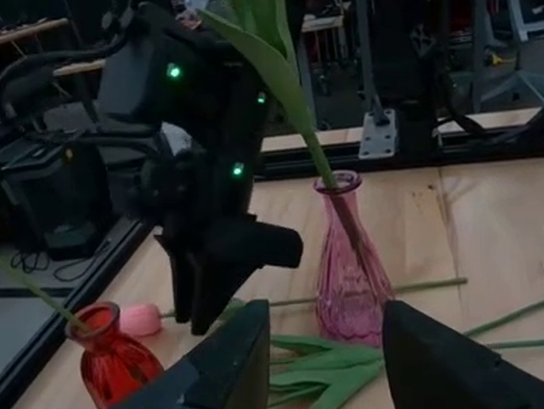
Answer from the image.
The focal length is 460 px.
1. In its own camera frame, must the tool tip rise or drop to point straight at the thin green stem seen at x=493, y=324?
Down.
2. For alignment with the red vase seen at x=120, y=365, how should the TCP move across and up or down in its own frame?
Left 0.130 metres, then down 0.133 metres.
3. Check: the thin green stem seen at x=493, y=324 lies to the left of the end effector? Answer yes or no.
No.
